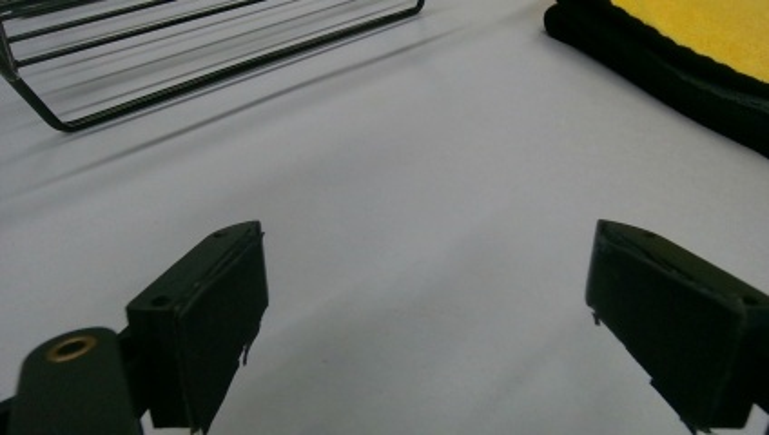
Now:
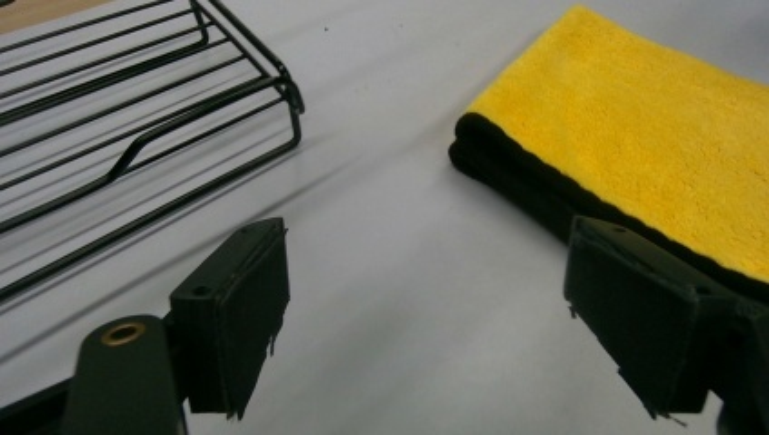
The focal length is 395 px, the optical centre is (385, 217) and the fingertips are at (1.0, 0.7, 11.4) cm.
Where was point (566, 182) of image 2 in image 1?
[650, 31]
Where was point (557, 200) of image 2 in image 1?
[638, 45]
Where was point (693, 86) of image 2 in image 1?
out of view
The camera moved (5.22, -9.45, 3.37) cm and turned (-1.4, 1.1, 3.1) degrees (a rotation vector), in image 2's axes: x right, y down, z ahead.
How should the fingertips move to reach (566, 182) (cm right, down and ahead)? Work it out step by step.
In image 1: (650, 31)
Lens distortion: small
Without the rotation = (650, 31) rotated by (1.4, -1.1, -3.1) degrees = (632, 8)
Parallax in y = 8 - 182 = -174 px
Pixels from centre = 8 - 217 = -209 px
Depth = (focal length × move down - pixels from centre × move ahead) / parallax = (395 × (-9.45) - (-209) × 3.37) / (-174) = (-3732.75 - (-704.33)) / (-174) = -3028.42 / (-174) = 17.4 cm
Right of the camera = (x - centre x) × depth / focal length = (566 - 385) × 17.4 / 395 = 8.0 cm
Down from the camera = (y - centre y) × depth / focal length = (182 - 217) × 17.4 / 395 = -1.5 cm
Offset = (right, down, depth) - fingertips = (8.0, -1.5, 17.4) - (1.0, 0.7, 11.4) = (7.0, -2.2, 6.0) cm
If I closed now, would that point be between the fingertips? no
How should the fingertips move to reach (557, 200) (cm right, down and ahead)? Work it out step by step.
In image 1: (638, 45)
Lens distortion: small
Without the rotation = (638, 45) rotated by (1.4, -1.1, -3.1) degrees = (620, 22)
Parallax in y = 22 - 200 = -178 px
Pixels from centre = 22 - 217 = -195 px
Depth = (focal length × move down - pixels from centre × move ahead) / parallax = (395 × (-9.45) - (-195) × 3.37) / (-178) = (-3732.75 - (-657.15)) / (-178) = -3075.6 / (-178) = 17.3 cm
Right of the camera = (x - centre x) × depth / focal length = (557 - 385) × 17.3 / 395 = 7.5 cm
Down from the camera = (y - centre y) × depth / focal length = (200 - 217) × 17.3 / 395 = -0.7 cm
Offset = (right, down, depth) - fingertips = (7.5, -0.7, 17.3) - (1.0, 0.7, 11.4) = (6.5, -1.4, 5.9) cm
If I closed now, would that point be between the fingertips? no
